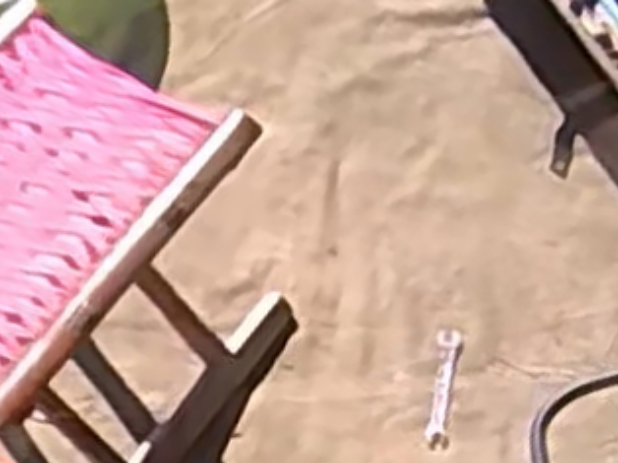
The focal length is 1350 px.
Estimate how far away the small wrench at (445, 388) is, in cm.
127.7
